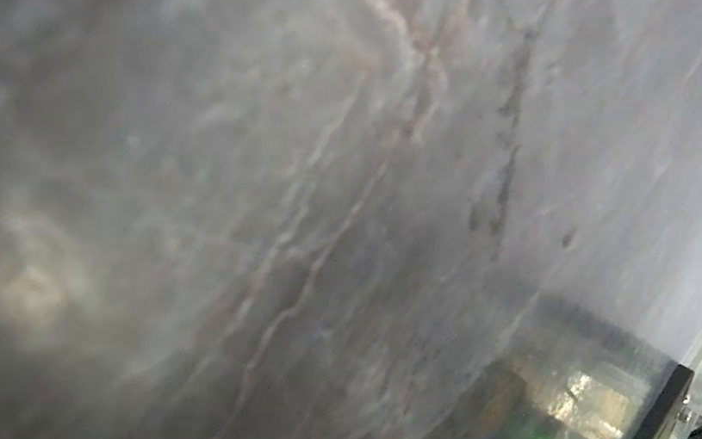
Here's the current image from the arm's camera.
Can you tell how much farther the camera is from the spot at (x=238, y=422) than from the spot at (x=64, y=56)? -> 0.025 metres
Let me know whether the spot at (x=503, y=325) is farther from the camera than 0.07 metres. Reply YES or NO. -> YES
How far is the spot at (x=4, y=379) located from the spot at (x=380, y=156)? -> 0.041 metres
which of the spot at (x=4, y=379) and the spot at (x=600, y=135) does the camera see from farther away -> the spot at (x=600, y=135)
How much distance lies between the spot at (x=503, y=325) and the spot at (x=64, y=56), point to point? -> 0.091 metres
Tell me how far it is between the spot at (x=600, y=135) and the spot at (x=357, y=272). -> 0.068 metres
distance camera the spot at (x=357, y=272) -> 0.070 metres
